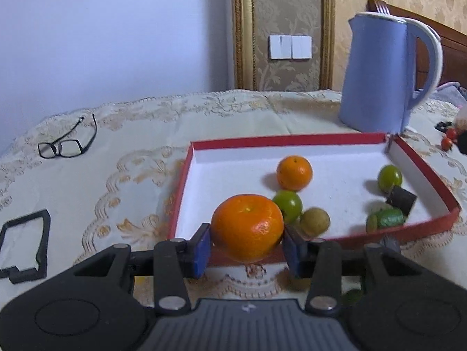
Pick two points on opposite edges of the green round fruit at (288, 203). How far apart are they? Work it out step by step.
True size ≈ 3.2 cm
Edge pixels: (281, 190), (296, 219)
Size in the image = √((296 − 281)² + (219 − 190)²) = 33 px
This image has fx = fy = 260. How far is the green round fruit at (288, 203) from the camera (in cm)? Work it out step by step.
Depth = focal length × true size ÷ size in the image = 260 × 3.2 ÷ 33 = 25.2 cm
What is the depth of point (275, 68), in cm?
90.7
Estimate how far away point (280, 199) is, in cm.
24.7
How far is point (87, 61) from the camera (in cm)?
75.5
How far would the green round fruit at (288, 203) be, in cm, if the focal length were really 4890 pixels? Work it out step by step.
Depth = focal length × true size ÷ size in the image = 4890 × 3.2 ÷ 33 = 474.2 cm
